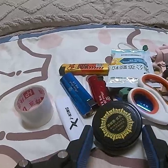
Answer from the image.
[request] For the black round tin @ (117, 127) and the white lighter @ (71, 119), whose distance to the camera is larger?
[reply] white lighter
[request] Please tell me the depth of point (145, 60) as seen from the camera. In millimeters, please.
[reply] 194
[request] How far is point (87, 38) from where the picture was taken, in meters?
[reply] 0.279
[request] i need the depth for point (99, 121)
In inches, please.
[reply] 4.9
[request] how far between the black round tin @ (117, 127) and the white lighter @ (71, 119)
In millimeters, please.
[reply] 52
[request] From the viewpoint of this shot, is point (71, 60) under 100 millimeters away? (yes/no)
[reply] no
